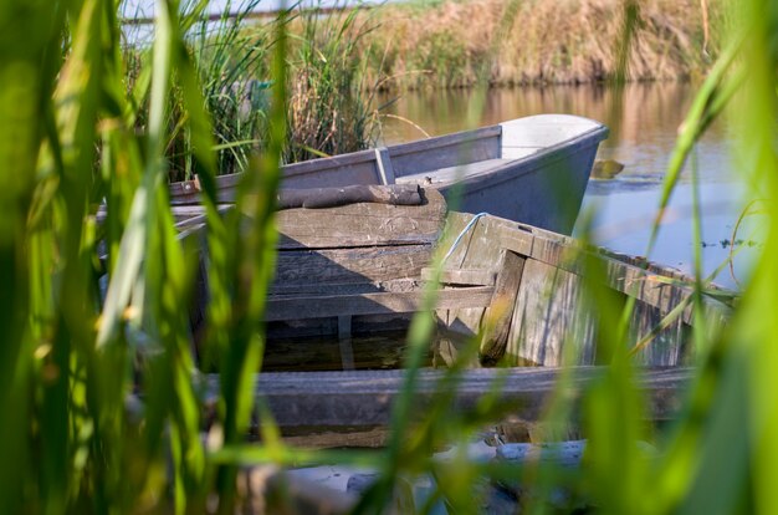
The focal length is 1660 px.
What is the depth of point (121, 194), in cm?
355.7
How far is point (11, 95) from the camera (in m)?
3.369
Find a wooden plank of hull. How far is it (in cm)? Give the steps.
Location: (467, 393)
Endpoints: (206, 393), (687, 382)
Span in pixels = √((687 − 206)² + (393 − 382)²) = 481 px
Actual span ≈ 127.4 cm
Depth = focal length × actual span ÷ span in pixels = 1660 × 127.4 ÷ 481 = 439.7 cm
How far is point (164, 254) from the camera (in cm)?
351.4
